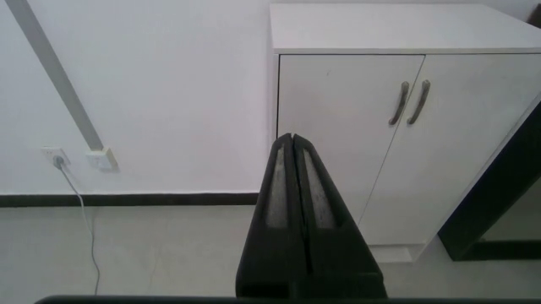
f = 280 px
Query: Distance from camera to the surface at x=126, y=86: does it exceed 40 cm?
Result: Yep.
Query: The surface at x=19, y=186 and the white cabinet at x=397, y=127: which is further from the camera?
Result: The surface at x=19, y=186.
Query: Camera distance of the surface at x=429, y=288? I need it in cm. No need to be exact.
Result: ~89 cm.
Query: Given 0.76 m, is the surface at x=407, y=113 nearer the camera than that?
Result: Yep.
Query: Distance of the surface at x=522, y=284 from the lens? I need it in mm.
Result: ~912 mm.
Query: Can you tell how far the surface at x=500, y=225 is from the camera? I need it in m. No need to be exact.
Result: ~0.82 m.
